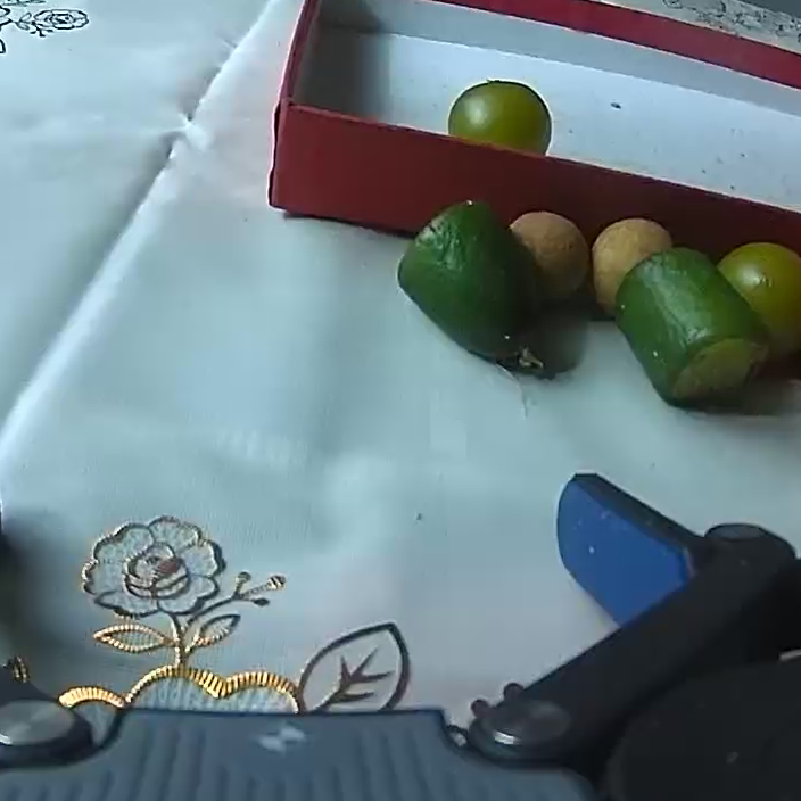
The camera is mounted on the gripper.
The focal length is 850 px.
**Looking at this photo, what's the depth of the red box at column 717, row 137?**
approximately 34.2 centimeters

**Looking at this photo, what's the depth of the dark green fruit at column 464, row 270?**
approximately 20.0 centimeters

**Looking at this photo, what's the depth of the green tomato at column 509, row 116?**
approximately 26.0 centimeters

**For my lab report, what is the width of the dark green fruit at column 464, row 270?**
approximately 3.6 centimeters

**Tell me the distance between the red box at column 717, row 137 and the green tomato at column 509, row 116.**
approximately 14.9 centimeters

